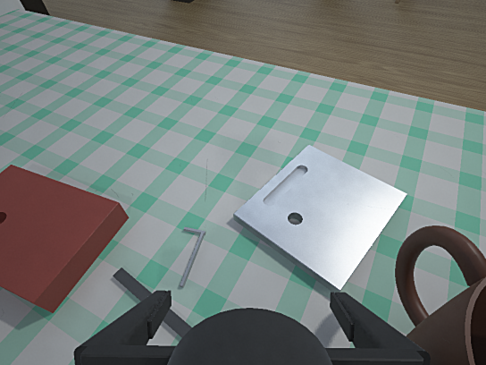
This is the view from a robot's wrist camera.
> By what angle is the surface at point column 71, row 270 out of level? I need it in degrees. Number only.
90
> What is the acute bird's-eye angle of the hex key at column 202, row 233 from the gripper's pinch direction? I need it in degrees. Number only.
77
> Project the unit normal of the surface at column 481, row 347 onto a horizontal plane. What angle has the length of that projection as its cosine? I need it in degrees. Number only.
7
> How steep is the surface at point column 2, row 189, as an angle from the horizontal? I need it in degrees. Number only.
0
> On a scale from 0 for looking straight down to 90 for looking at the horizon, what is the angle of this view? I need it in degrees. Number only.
42
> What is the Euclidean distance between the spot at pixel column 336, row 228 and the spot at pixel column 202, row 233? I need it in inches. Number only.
4.1
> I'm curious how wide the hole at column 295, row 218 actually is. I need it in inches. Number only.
0.5
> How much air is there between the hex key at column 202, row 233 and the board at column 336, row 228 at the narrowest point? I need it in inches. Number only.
1.0
